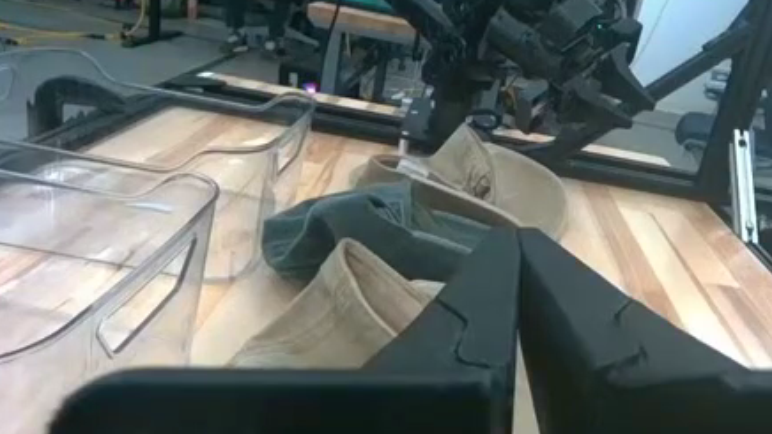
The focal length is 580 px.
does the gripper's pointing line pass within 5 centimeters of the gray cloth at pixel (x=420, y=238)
nope
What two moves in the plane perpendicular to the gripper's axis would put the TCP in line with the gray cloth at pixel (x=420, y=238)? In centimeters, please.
4 centimeters left, then 11 centimeters down
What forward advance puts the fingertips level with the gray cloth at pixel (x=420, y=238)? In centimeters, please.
22 centimeters
